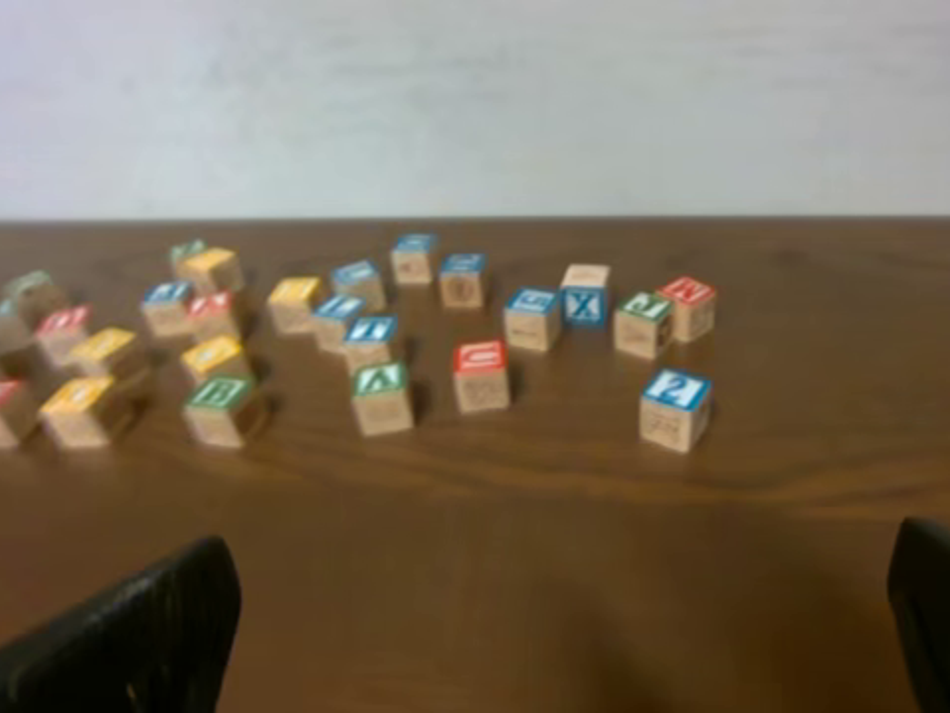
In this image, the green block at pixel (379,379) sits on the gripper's left.
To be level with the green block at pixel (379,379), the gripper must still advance 26 cm.
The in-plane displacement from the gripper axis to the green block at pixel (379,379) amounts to 10 cm to the left and 10 cm down.
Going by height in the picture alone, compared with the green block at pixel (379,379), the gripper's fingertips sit lower.
